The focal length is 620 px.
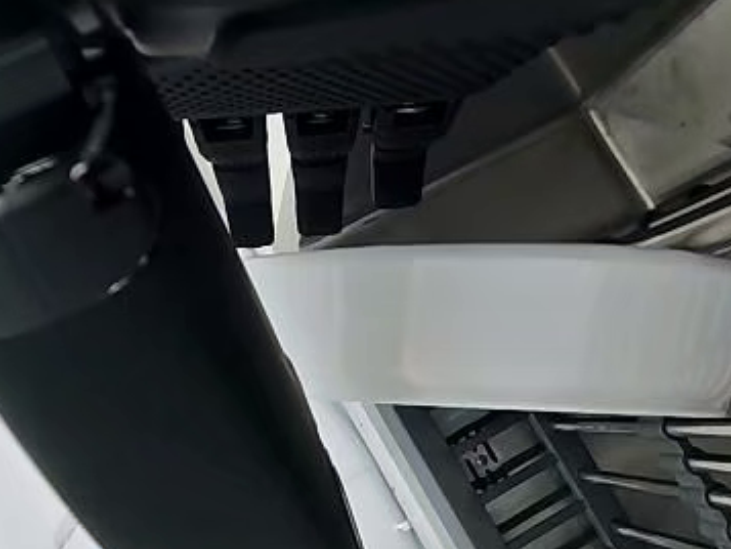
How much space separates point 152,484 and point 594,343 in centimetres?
10.9

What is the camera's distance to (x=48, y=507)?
414 mm

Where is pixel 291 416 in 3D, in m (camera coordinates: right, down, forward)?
(-0.009, 0.017, 0.071)

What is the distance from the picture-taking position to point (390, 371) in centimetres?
15.2

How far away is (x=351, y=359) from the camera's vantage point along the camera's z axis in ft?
0.495

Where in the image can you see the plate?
(517, 328)

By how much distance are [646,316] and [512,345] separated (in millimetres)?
27

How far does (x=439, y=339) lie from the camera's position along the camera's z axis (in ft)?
0.474

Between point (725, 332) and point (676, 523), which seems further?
point (676, 523)

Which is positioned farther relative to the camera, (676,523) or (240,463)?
(676,523)

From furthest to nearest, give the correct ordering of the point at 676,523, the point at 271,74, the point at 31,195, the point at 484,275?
1. the point at 676,523
2. the point at 484,275
3. the point at 271,74
4. the point at 31,195

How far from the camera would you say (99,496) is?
61mm

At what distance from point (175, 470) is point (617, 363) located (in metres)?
0.114

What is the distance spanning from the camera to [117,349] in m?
0.054

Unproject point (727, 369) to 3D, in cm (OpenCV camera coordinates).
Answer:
(8.1, 2.2, 15.8)

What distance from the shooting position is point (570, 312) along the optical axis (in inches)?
5.50

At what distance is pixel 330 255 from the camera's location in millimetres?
139

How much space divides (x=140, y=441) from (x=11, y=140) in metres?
0.031
